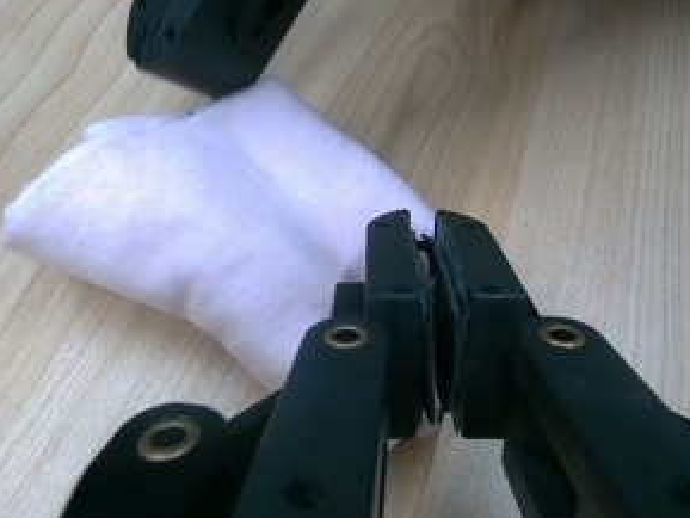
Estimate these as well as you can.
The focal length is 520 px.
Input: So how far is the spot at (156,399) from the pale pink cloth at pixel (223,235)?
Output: ~0.042 meters
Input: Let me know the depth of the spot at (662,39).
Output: ~0.168 meters
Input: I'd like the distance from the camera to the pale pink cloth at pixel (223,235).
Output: ~0.102 meters
